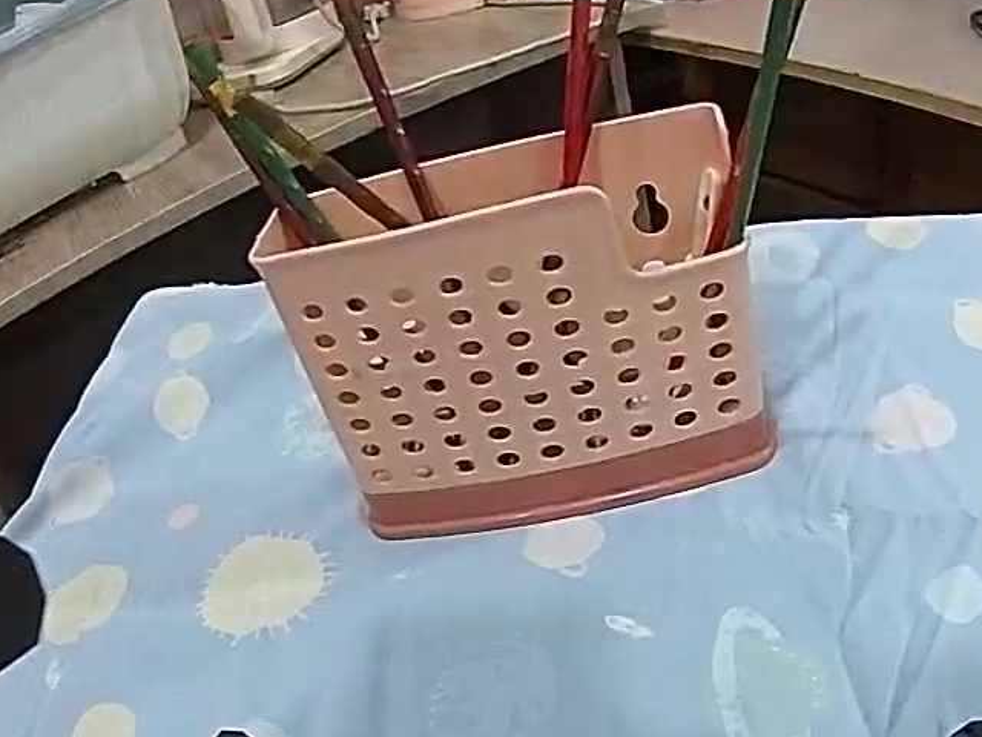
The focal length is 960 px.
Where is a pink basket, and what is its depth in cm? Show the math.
Pixel: (537, 352)
Opposite edges: (309, 380), (747, 284)
Apparent size = sqrt((747 - 309)^2 + (380 - 284)^2) = 448 px
Actual size: about 17.8 cm
Distance = focal length * actual size / apparent size = 960 * 17.8 / 448 = 38.1 cm
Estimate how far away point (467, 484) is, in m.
0.405
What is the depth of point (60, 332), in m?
0.710
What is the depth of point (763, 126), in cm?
31.1
